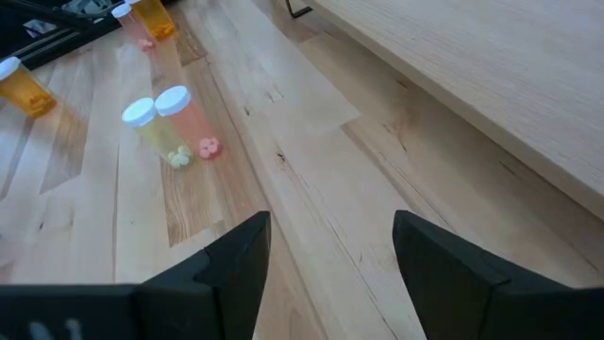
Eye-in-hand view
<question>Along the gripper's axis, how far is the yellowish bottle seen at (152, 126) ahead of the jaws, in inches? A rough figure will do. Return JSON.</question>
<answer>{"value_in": 5}</answer>
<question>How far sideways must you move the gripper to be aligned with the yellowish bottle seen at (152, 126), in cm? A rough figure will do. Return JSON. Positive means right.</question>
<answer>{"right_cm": -13}</answer>
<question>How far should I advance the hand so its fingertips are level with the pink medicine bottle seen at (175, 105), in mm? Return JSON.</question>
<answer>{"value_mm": 129}</answer>
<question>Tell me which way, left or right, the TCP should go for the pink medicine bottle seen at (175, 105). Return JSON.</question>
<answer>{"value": "left"}</answer>
